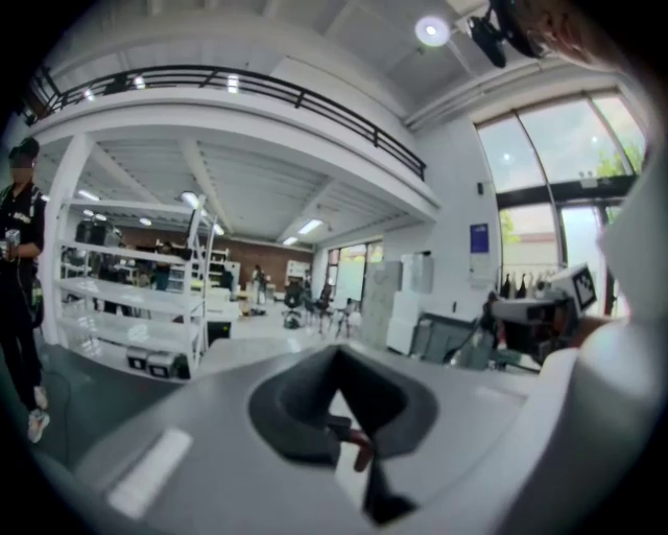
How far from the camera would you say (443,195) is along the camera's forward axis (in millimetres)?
2430

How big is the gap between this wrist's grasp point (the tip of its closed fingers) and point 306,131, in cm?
195.7

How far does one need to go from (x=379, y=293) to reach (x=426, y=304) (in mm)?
932

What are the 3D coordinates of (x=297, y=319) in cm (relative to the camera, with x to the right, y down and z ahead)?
(-108.3, 147.8, 438.9)

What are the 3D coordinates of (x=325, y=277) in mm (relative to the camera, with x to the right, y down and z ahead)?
(-339, 300, 5217)

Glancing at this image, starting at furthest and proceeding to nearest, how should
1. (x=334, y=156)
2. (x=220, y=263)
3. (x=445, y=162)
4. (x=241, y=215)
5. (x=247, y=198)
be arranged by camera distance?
(x=220, y=263) → (x=241, y=215) → (x=247, y=198) → (x=445, y=162) → (x=334, y=156)

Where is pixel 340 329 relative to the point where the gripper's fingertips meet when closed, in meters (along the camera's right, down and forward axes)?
(0.128, 1.467, 3.641)

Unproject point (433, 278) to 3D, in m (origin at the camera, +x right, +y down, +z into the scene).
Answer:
(1.742, 0.178, 2.525)

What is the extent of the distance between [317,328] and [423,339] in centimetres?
251.3

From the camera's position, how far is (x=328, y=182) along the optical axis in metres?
2.063

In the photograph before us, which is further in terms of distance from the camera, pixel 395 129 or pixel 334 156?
pixel 395 129

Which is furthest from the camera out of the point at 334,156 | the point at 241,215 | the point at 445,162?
the point at 241,215

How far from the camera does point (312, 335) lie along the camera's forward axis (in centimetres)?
330.7

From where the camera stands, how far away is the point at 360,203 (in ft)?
9.550

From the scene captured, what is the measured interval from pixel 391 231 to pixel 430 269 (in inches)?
54.02

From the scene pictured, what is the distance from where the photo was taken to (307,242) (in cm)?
549.4

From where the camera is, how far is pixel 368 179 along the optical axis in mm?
1727

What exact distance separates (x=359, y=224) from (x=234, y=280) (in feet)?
15.503

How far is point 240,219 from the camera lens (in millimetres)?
4304

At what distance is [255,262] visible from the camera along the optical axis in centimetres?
537.8

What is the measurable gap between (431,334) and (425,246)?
160.7 cm

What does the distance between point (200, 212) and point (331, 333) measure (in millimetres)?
3329

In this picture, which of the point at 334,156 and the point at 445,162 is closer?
the point at 334,156

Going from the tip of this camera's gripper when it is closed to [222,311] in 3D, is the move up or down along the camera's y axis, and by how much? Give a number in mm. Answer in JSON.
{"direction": "down", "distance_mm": 558}

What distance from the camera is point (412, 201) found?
7.015 feet

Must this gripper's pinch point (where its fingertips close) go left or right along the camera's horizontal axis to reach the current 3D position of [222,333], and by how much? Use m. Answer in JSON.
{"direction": "left", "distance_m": 1.633}

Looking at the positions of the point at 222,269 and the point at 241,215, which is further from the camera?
the point at 222,269
